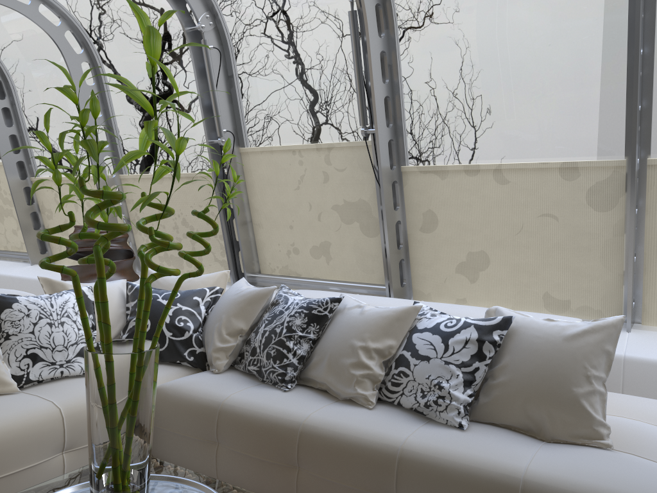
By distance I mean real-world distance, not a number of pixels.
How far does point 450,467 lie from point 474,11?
277 centimetres

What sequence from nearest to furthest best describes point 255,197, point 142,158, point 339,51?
point 339,51
point 255,197
point 142,158

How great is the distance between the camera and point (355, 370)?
263 centimetres

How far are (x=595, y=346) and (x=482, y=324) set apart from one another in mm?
454

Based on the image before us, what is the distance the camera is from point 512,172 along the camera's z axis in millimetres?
3679

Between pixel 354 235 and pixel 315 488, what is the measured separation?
238 cm

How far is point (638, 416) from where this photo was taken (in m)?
2.58

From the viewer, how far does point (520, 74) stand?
11.6ft

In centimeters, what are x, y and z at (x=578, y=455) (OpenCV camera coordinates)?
(91, 76, 208)

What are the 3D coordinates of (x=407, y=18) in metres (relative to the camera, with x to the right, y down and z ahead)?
(0.53, -1.52, 3.80)

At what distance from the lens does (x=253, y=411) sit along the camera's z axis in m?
2.57

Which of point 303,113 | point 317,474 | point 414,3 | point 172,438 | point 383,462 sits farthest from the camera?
point 303,113

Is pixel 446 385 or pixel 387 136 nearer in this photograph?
pixel 446 385

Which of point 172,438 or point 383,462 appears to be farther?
point 172,438

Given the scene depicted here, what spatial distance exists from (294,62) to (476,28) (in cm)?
141

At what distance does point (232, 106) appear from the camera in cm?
473

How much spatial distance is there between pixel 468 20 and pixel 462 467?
108 inches

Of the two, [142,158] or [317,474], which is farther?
[142,158]

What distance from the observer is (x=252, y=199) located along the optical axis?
4.88m

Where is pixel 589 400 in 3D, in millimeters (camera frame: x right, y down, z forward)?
(1022, 604, 2229)

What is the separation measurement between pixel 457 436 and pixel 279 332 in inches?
41.9

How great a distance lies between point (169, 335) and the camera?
10.5ft

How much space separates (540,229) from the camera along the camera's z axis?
370 centimetres
